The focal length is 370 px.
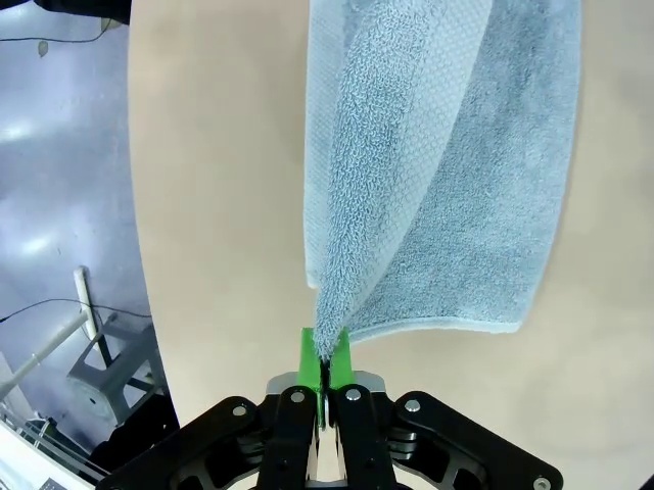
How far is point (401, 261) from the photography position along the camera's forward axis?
202 mm

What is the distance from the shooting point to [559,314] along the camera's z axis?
0.715 ft

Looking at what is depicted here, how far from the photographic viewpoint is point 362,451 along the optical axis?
82 millimetres

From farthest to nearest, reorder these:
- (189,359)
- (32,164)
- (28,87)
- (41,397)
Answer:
(41,397) → (32,164) → (28,87) → (189,359)

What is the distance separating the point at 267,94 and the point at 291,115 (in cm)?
2.0

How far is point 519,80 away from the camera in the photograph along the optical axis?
0.157m

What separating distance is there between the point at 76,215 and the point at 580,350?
1.795m

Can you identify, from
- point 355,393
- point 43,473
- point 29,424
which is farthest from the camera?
point 29,424

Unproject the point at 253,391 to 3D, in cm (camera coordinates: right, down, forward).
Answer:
(-6.2, 12.1, 30.3)

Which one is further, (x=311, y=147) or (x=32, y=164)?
(x=32, y=164)

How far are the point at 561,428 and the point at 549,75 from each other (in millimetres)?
290

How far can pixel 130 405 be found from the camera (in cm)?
157.3

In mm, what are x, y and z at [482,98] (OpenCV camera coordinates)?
(79, -77, 164)

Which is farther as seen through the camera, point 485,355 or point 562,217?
point 485,355

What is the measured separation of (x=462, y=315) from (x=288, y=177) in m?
0.135

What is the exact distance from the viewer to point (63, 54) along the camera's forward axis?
3.594ft

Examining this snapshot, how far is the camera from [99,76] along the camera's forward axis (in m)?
1.118

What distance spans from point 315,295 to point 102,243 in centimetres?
154.7

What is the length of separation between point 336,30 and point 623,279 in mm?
244

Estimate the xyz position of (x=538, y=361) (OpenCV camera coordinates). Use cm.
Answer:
(15.8, 8.2, 23.6)

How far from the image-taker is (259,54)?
190 mm

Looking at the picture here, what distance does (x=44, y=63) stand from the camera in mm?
1126
